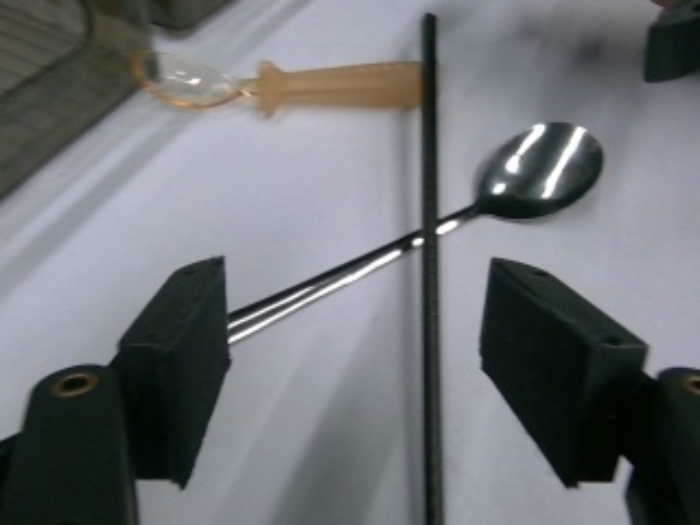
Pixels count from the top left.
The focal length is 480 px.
the black chopstick at (432, 272) distance from lens:
16cm
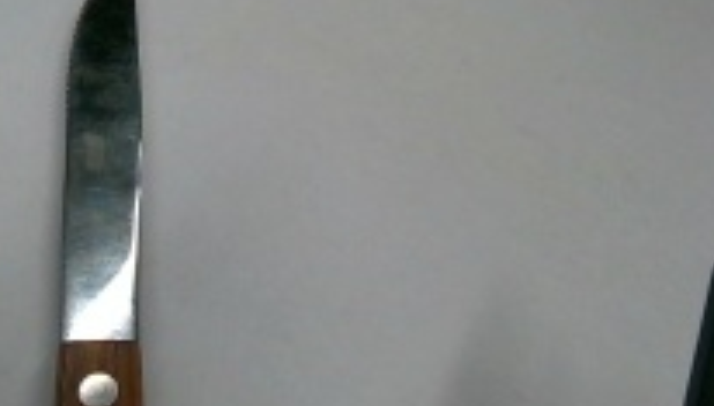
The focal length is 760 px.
the knife at (95, 341) distance from lens:
12cm
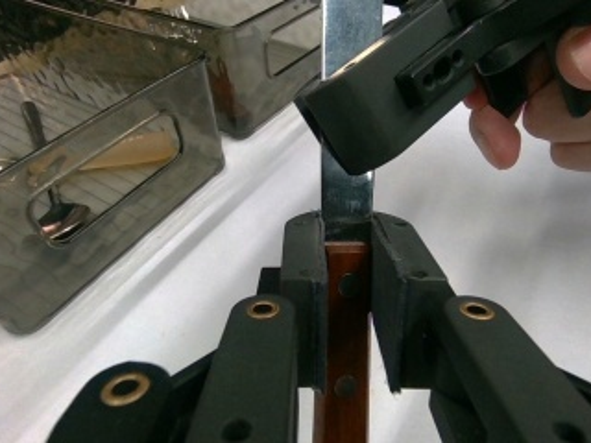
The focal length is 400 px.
the spot at (13, 89) distance from lens:
35cm
